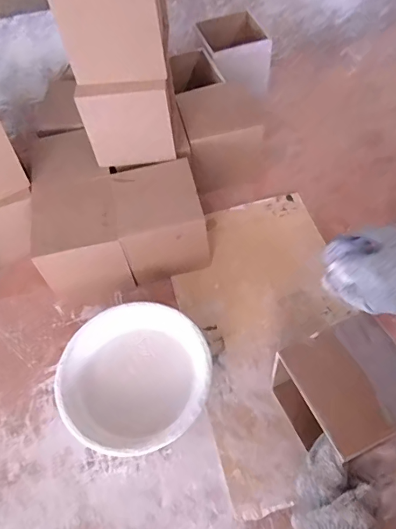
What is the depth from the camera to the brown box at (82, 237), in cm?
58.4
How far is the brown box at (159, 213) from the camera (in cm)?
58.3
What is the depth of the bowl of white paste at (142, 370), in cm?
49.8
